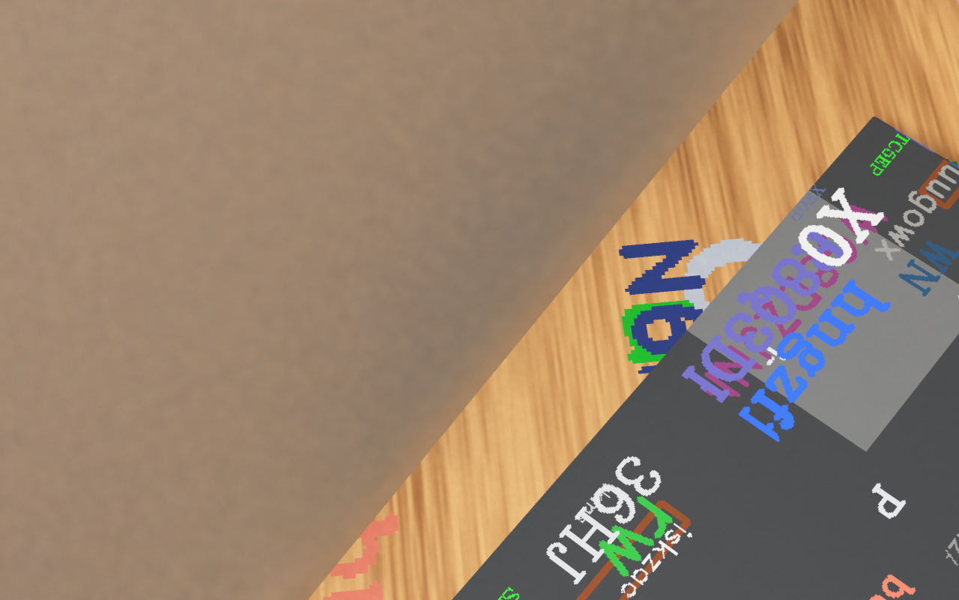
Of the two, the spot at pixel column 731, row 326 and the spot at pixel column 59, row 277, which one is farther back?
My answer is the spot at pixel column 731, row 326.
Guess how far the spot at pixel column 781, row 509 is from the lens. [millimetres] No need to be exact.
I'd estimate 313 mm.
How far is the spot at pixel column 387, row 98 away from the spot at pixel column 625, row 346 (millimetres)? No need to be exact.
123 mm
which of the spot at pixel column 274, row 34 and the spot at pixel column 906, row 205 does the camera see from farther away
The spot at pixel column 906, row 205 is more distant.
